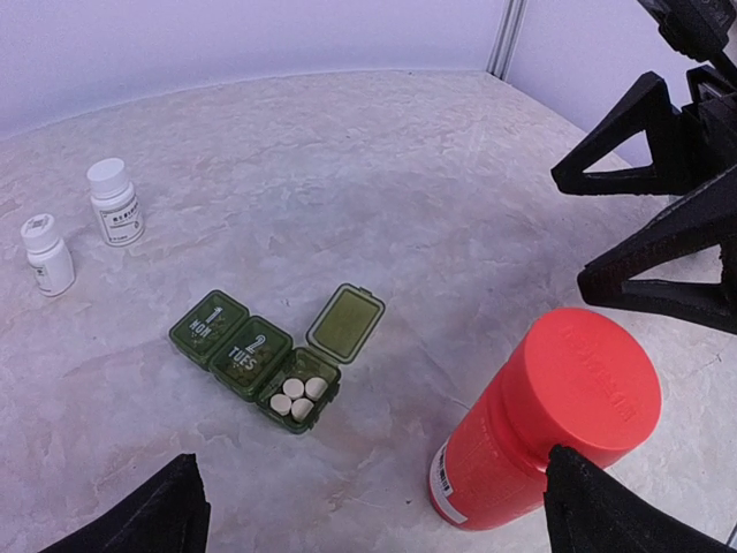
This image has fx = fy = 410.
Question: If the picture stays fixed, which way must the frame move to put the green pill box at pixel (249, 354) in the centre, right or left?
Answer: left

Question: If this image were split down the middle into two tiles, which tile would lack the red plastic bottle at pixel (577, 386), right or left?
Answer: left

